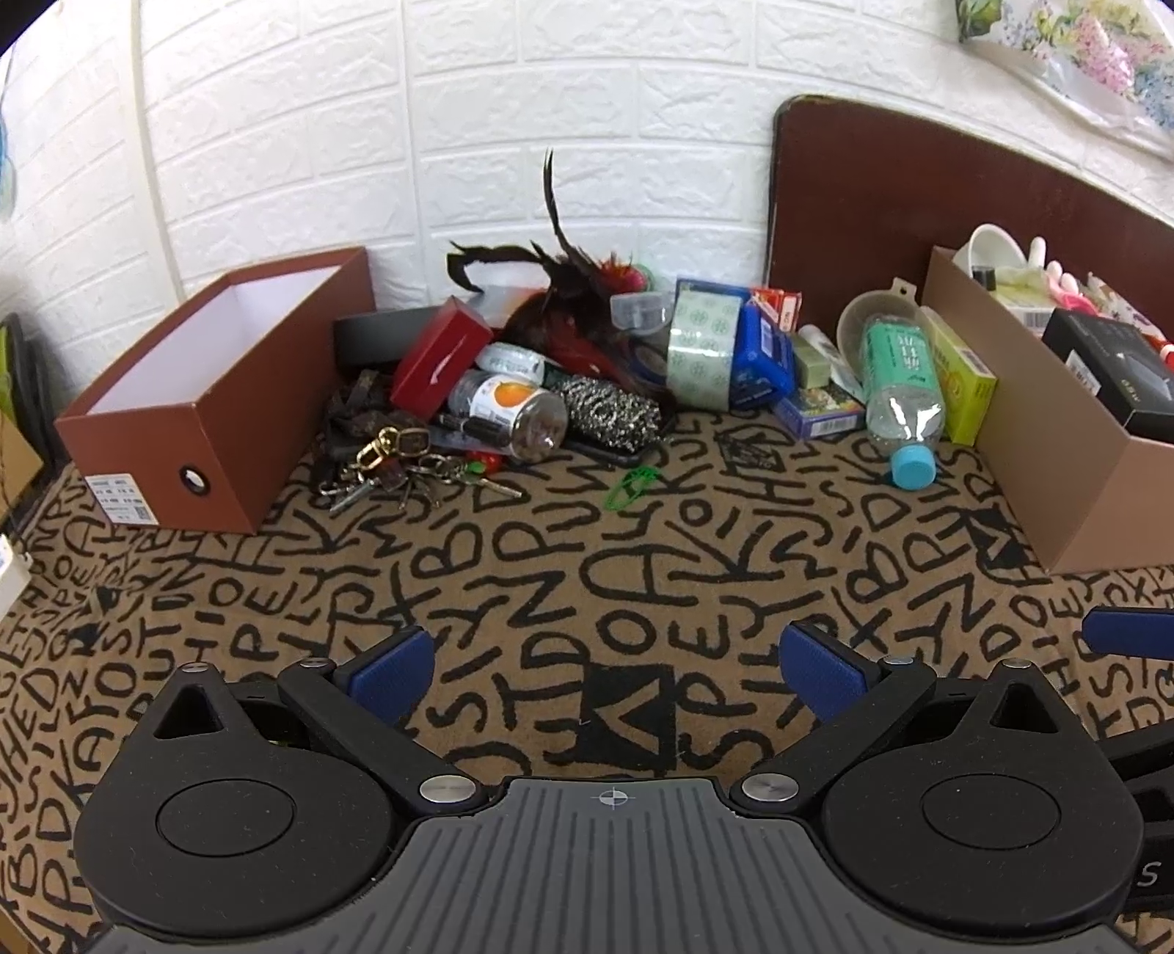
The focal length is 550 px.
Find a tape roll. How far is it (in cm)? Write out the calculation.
Location: (703, 336)
Edge pixels: (669, 346), (733, 354)
Span in pixels = √((733 - 669)² + (354 - 346)²) = 64 px
Physical span ≈ 4.3 cm
Distance from the camera = focal length × physical span / span in pixels = 550 × 4.3 / 64 = 37.0 cm
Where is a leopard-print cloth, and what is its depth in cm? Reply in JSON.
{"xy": [596, 641], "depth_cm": 25.6}
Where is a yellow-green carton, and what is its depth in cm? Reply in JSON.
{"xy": [968, 382], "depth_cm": 33.9}
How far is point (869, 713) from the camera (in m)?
0.073
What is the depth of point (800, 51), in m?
0.319
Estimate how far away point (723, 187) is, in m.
0.409
